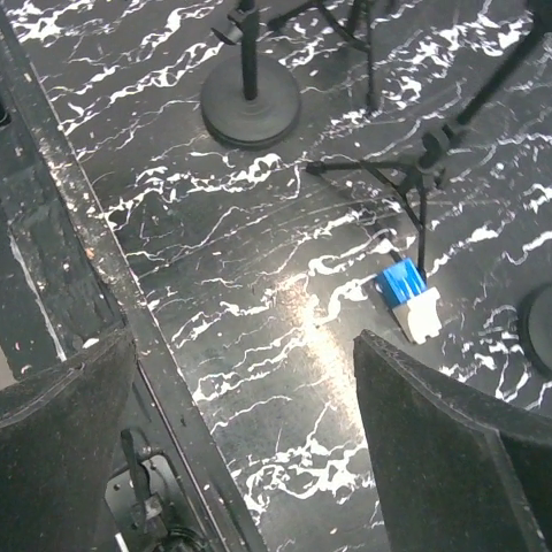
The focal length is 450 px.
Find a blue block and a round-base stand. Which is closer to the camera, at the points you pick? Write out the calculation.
Blue block: at (400, 282), depth ≈ 44.5 cm
Round-base stand: at (258, 123), depth ≈ 50.4 cm
Compare the depths: 44.5 < 50.4
Answer: blue block
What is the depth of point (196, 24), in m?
0.54
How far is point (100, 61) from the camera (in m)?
0.53
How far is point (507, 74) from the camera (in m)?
0.28
